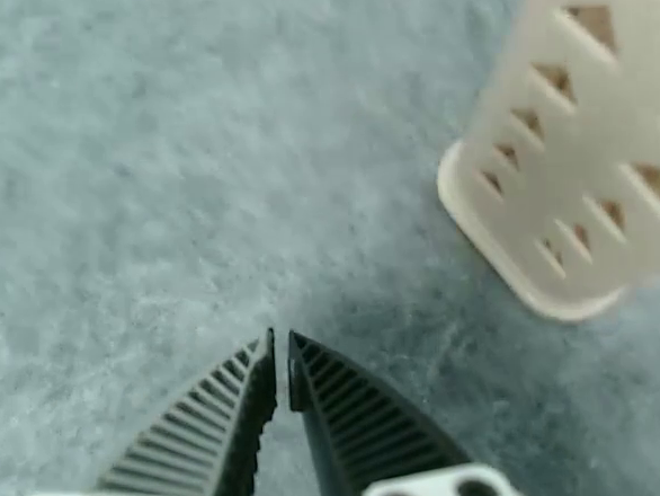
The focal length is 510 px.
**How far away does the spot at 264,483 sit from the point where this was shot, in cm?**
Around 17.2 cm

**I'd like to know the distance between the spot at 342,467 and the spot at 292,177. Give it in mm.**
Around 135 mm

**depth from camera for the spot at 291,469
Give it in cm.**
Around 17.4 cm

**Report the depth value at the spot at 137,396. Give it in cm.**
Around 17.7 cm

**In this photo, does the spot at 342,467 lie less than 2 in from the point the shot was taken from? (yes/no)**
No

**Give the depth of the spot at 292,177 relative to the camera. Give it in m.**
Around 0.201 m

